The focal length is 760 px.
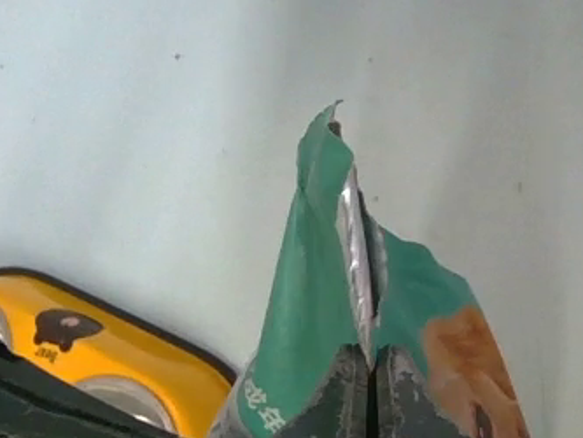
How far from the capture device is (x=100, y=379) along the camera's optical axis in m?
0.534

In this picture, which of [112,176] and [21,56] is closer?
[112,176]

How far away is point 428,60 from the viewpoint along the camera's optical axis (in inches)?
23.35

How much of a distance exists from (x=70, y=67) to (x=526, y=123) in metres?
0.447

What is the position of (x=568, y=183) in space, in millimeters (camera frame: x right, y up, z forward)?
(189, 25, 500)

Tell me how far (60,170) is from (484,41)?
38.8cm

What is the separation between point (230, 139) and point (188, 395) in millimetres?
224

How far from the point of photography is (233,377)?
0.542 meters

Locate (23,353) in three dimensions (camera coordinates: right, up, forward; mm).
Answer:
(-195, -100, 573)

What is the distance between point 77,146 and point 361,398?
0.639 m

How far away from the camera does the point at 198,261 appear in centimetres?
60.0

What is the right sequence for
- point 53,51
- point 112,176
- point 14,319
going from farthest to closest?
point 53,51 → point 112,176 → point 14,319

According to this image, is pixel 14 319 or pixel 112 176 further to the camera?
pixel 112 176

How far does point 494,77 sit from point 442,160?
0.076 meters

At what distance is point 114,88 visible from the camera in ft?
2.374

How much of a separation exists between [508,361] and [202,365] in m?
0.218

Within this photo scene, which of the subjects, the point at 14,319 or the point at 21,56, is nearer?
the point at 14,319

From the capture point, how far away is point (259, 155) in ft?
2.037

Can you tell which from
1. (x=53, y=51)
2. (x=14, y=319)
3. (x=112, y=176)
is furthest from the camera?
(x=53, y=51)

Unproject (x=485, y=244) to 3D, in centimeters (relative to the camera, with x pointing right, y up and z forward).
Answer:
(13.4, -1.7, 50.6)

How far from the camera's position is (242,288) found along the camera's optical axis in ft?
1.880

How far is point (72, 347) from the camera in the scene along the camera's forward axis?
1.826 feet

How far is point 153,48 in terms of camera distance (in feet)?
2.377
